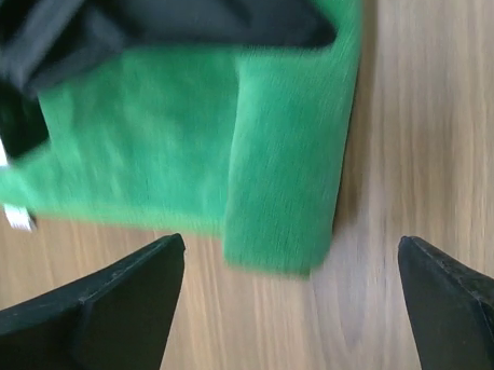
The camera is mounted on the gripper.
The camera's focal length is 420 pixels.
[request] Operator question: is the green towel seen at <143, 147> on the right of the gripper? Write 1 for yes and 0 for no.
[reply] 0
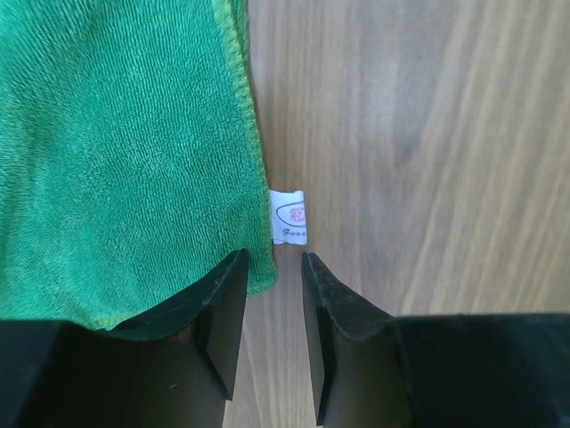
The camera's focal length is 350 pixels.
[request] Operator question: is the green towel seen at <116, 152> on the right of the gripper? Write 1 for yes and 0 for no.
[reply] 0
